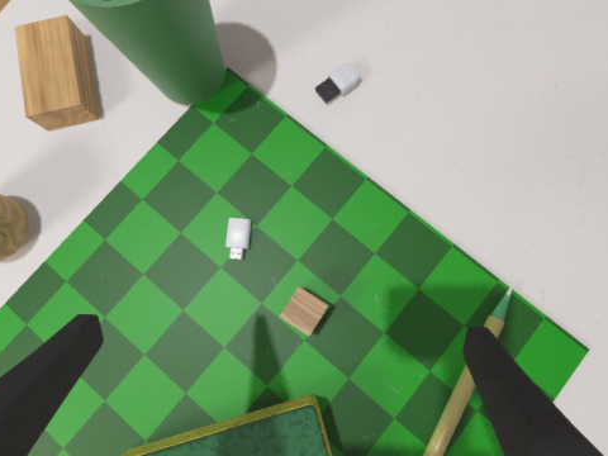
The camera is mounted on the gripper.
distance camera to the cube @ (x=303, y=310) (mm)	227
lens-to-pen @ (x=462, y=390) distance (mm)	227
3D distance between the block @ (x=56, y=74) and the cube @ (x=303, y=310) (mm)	213
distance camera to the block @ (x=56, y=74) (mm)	259
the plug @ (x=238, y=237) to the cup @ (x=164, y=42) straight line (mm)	112
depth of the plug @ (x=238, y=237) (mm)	250
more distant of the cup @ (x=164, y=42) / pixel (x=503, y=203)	pixel (x=503, y=203)
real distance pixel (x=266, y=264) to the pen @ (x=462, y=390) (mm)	134
